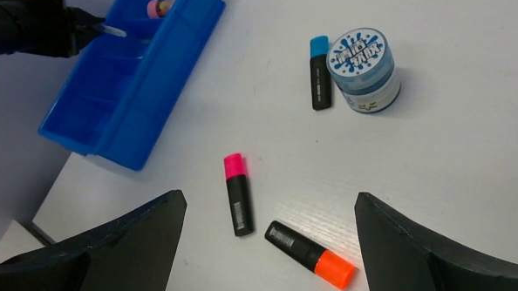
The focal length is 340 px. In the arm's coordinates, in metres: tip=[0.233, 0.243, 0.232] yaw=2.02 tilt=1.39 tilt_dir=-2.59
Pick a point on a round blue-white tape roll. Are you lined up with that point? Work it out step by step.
Round blue-white tape roll: pixel (359, 62)
Going straight down, the gripper lands at: (389, 272)
Offset right in the image ≈ 0.015 m, after correcting for the viewing angle (in raw pixels, the point is left of the landing spot)
Offset up in the image ≈ 0.189 m
Image right, in the arm's axes = (cos(yaw), sin(yaw)) = (cos(2.02), sin(2.02)) = (-0.434, 0.901)
Image up, in the arm's axes = (-sin(yaw), cos(yaw)) = (-0.901, -0.434)
Move = offset right × image right + offset up × image up = 0.015 × (-0.434, 0.901) + 0.189 × (-0.901, -0.434) = (-0.177, -0.069) m
Goal = tip + move = (0.233, 0.243) + (-0.177, -0.069) = (0.056, 0.174) m
Length of the move = √((-0.177)² + (-0.069)²) = 0.190 m
Lined up (within 0.02 m)? 0.190 ≥ 0.02, so no
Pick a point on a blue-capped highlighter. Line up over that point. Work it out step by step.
Blue-capped highlighter: pixel (321, 79)
Going straight down, the gripper lands at: (389, 272)
Offset right in the image ≈ -0.046 m
Offset up in the image ≈ 0.231 m
Image right, in the arm's axes = (cos(yaw), sin(yaw)) = (cos(2.02), sin(2.02)) = (-0.434, 0.901)
Image up, in the arm's axes = (-sin(yaw), cos(yaw)) = (-0.901, -0.434)
Move = offset right × image right + offset up × image up = -0.046 × (-0.434, 0.901) + 0.231 × (-0.901, -0.434) = (-0.188, -0.142) m
Goal = tip + move = (0.233, 0.243) + (-0.188, -0.142) = (0.045, 0.101) m
Length of the move = √((-0.188)² + (-0.142)²) = 0.236 m
Lined up already (within 0.02 m)? 0.236 ≥ 0.02, so no
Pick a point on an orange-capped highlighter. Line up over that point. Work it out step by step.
Orange-capped highlighter: pixel (323, 262)
Going straight down, the gripper lands at: (389, 272)
Offset right in the image ≈ -0.058 m
Offset up in the image ≈ 0.011 m
Image right, in the arm's axes = (cos(yaw), sin(yaw)) = (cos(2.02), sin(2.02)) = (-0.434, 0.901)
Image up, in the arm's axes = (-sin(yaw), cos(yaw)) = (-0.901, -0.434)
Move = offset right × image right + offset up × image up = -0.058 × (-0.434, 0.901) + 0.011 × (-0.901, -0.434) = (0.015, -0.057) m
Goal = tip + move = (0.233, 0.243) + (0.015, -0.057) = (0.248, 0.186) m
Length of the move = √(0.015² + (-0.057)²) = 0.059 m
Lined up already (within 0.02 m)? 0.059 ≥ 0.02, so no
